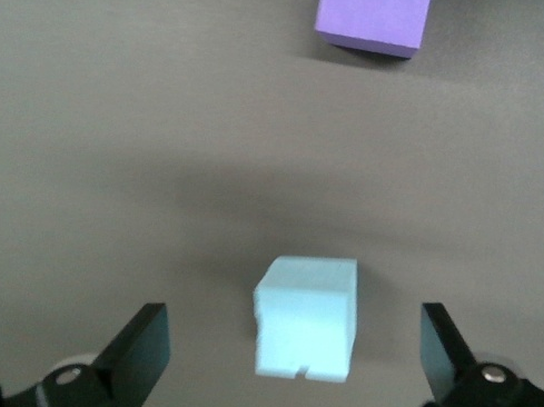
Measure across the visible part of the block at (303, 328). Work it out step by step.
Physical size ≈ 8.2 cm
Opposite edges: (302, 372), (307, 257)
Size in pixels = √((307 - 302)² + (372 - 257)²) = 115 px
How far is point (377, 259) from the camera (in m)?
0.325
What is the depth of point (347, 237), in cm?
32.6
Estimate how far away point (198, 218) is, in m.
0.341
